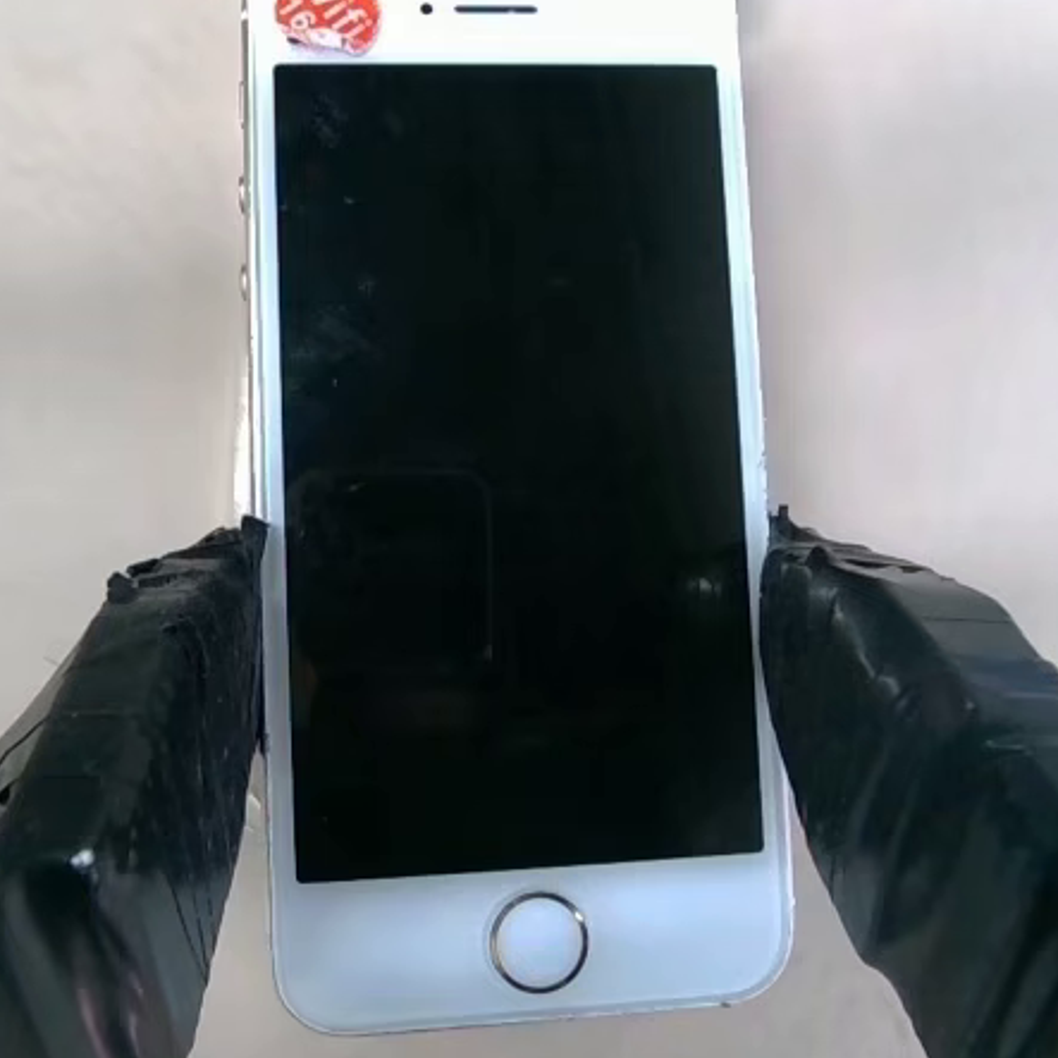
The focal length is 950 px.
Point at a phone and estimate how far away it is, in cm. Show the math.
Pixel: (502, 443)
Edge pixels: (251, 483), (764, 460)
Span in the image = √((764 − 251)² + (483 − 460)²) = 514 px
True span ≈ 5.4 cm
Depth = focal length × true span ÷ span in the image = 950 × 5.4 ÷ 514 = 10.0 cm
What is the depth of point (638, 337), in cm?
10.1
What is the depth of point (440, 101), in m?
0.10
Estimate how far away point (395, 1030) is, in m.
0.09
